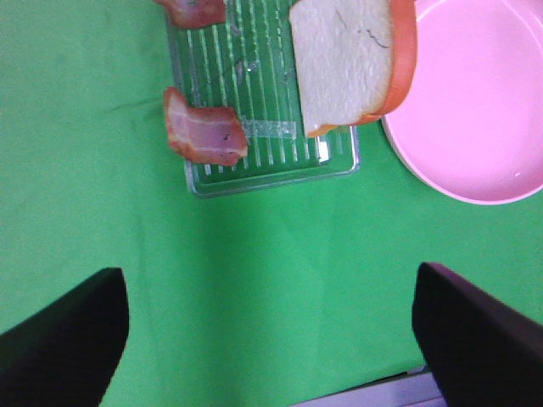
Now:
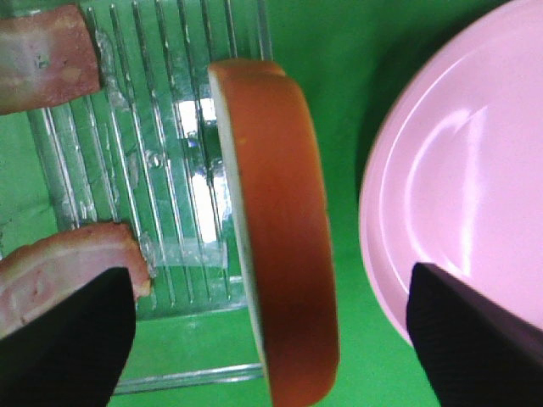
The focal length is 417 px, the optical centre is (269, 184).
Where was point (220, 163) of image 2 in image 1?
[291, 71]
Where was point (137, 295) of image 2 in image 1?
[238, 156]
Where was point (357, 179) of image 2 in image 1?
hidden
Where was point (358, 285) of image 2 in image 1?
[374, 155]
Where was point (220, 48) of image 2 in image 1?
[294, 2]
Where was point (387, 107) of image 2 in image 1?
hidden
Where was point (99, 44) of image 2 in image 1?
out of view
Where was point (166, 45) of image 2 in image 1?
out of view
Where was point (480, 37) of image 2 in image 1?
out of view
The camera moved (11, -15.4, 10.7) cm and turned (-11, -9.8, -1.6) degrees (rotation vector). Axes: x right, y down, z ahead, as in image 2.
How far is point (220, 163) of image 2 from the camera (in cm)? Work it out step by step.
Match in image 1: (291, 71)
Lens distortion: small
Without the rotation = (291, 71) rotated by (11, 9.8, 1.6) degrees = (373, -24)
Parallax in y = -24 - 163 = -187 px
Pixels from centre = -24 - 184 = -208 px
Depth = (focal length × move down - pixels from centre × move ahead) / parallax = (417 × (-15.4) - (-208) × 10.7) / (-187) = (-6421.8 - (-2225.6)) / (-187) = -4196.2 / (-187) = 22.4 cm
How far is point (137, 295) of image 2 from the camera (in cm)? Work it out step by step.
Match in image 1: (238, 156)
Lens distortion: small
Without the rotation = (238, 156) rotated by (11, 9.8, 1.6) degrees = (312, 73)
Parallax in y = 73 - 295 = -222 px
Pixels from centre = 73 - 184 = -111 px
Depth = (focal length × move down - pixels from centre × move ahead) / parallax = (417 × (-15.4) - (-111) × 10.7) / (-222) = (-6421.8 - (-1187.7)) / (-222) = -5234.1 / (-222) = 23.6 cm
